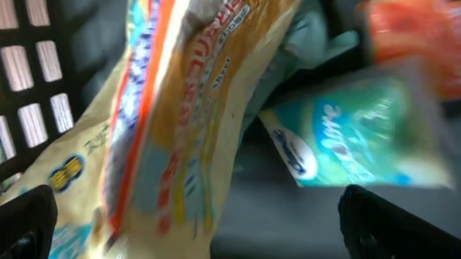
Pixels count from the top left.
<question>Given that the teal printed packet at (346,135) won't move, must the yellow printed snack packet at (175,90) go left or right to reach it?
[a] right
[b] left</question>
<answer>[a] right</answer>
<question>is the yellow printed snack packet at (175,90) closer to the camera than the teal printed packet at (346,135) or farther? choose one please
[a] closer
[b] farther</question>
<answer>[a] closer</answer>
<question>Looking from the yellow printed snack packet at (175,90) in the image, is the teal printed packet at (346,135) up or down?
[a] up
[b] down</question>
<answer>[b] down</answer>
